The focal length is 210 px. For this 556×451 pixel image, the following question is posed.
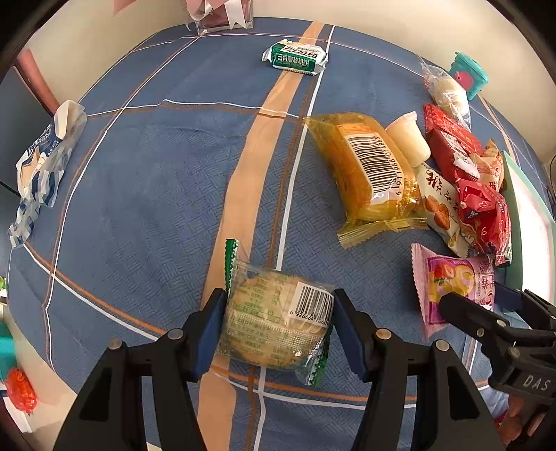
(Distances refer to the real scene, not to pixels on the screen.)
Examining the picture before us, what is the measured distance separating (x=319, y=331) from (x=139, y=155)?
0.20m

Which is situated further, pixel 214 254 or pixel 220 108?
pixel 220 108

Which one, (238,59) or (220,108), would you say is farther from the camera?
(238,59)

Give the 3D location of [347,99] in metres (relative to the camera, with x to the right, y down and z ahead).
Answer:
(0.074, -0.147, 0.183)

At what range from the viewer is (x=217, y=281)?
13.2cm

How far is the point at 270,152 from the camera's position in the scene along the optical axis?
6.24 inches

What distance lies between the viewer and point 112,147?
0.16 meters

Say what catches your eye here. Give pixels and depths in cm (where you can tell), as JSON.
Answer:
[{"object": "blue-white bag", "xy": [38, 167]}, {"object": "green snack", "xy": [295, 57], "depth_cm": 17.3}, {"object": "yellow cake packet", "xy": [368, 173], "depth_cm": 10.4}, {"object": "pink packet", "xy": [455, 281], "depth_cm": 10.1}, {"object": "clear green-edged wrapper", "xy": [275, 319]}]

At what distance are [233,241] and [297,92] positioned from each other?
0.17 m

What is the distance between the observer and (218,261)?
135mm

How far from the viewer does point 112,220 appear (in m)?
0.14

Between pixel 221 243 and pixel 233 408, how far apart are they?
115 millimetres

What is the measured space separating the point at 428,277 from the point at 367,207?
0.217ft

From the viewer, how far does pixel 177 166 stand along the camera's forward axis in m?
0.15

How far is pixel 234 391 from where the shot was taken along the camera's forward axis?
0.367 feet

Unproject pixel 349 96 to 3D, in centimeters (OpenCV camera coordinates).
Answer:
(7.7, -15.3, 18.4)

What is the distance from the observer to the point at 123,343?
0.06m
